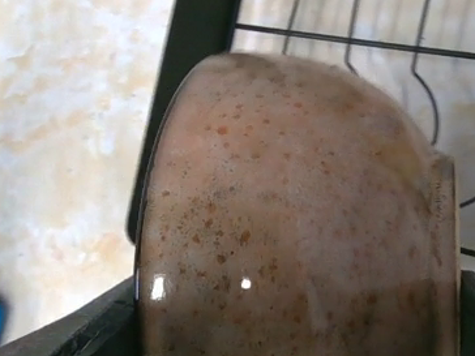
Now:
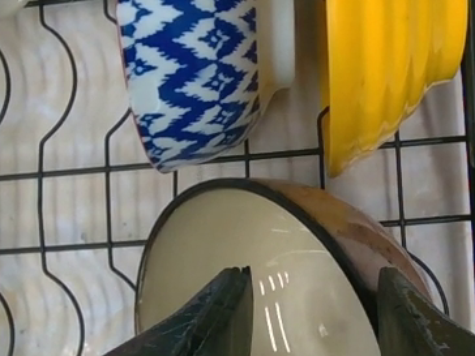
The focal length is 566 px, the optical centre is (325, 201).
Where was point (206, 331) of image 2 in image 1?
on the gripper
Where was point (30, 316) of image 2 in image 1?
hidden
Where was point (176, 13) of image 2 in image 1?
out of view
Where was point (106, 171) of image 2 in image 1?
out of view
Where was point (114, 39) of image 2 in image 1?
out of view
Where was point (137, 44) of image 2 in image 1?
out of view
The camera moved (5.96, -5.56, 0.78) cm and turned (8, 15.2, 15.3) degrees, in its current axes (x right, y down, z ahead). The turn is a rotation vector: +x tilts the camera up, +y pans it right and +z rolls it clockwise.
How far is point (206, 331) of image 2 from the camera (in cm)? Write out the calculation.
Match in image 1: it moves with the camera, so can't triangulate
Depth by eye ~ 9.8 cm
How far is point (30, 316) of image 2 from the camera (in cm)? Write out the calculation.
Match in image 1: hidden, so can't triangulate
Depth by eye ~ 30.0 cm
